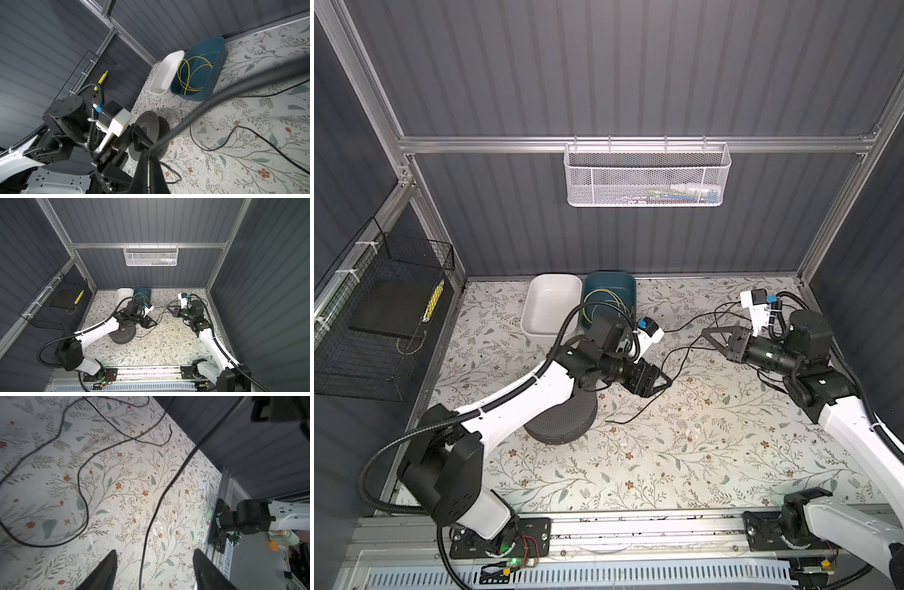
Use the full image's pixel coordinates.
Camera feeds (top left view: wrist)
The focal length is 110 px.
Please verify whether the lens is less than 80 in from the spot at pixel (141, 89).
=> Yes
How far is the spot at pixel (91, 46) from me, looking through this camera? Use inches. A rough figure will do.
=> The spot at pixel (91, 46) sits about 28 in away.
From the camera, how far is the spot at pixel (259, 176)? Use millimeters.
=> It's roughly 221 mm from the lens.
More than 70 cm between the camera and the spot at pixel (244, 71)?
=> No
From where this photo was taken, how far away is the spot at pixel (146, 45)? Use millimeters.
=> Depth: 816 mm.
